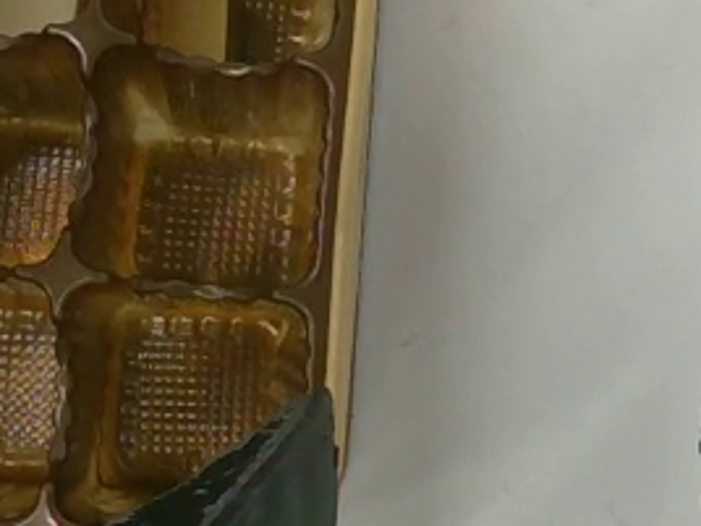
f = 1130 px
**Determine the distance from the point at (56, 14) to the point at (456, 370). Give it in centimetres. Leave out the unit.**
11.1

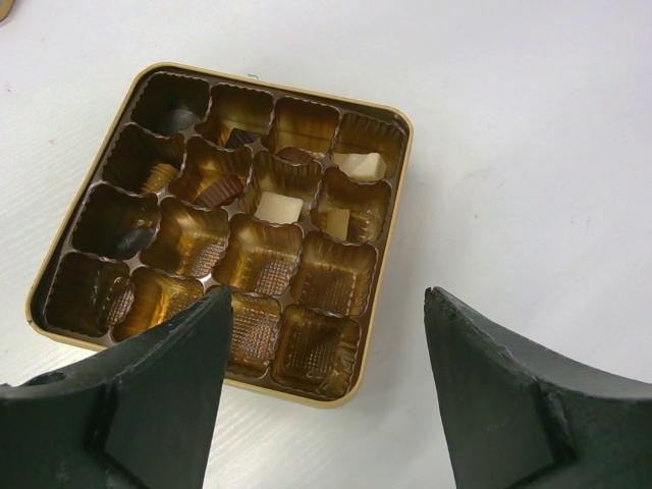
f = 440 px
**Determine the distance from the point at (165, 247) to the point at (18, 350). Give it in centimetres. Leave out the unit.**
11.7

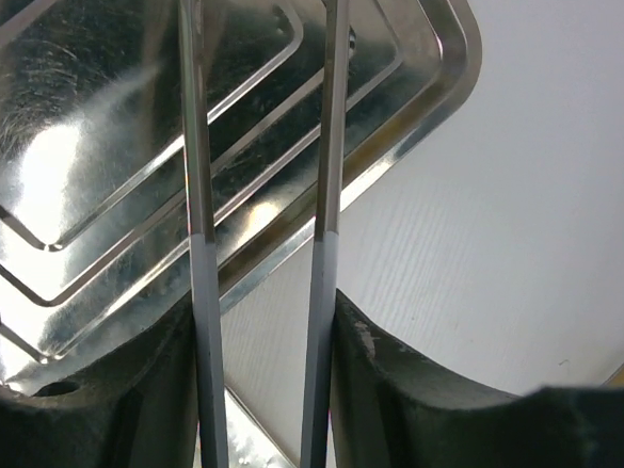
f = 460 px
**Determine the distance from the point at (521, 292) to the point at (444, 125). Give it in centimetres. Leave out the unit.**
14.6

